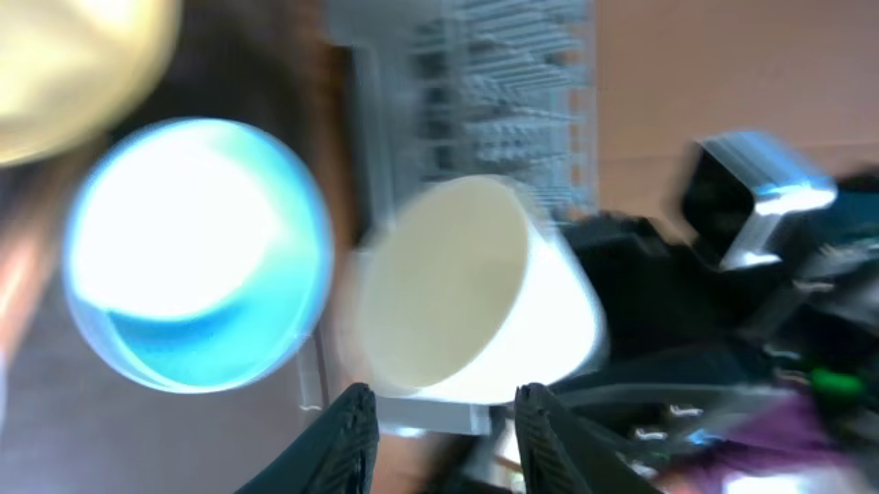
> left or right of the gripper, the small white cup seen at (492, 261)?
It's right for the small white cup seen at (492, 261).
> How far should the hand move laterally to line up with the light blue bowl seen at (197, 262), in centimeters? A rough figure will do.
Probably 13 cm to the left.
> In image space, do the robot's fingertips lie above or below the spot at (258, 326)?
In the image, the robot's fingertips are below the spot at (258, 326).
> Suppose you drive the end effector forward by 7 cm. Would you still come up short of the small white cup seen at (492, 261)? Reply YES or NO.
NO
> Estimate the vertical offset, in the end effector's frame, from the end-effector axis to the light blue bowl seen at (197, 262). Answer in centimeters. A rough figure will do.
The up/down move of the end effector in its own frame that lines it up with the light blue bowl seen at (197, 262) is 4 cm down.
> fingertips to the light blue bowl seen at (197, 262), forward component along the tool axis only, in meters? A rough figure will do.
Still 0.14 m.
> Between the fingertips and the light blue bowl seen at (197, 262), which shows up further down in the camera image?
In the camera image, the fingertips appear further down.
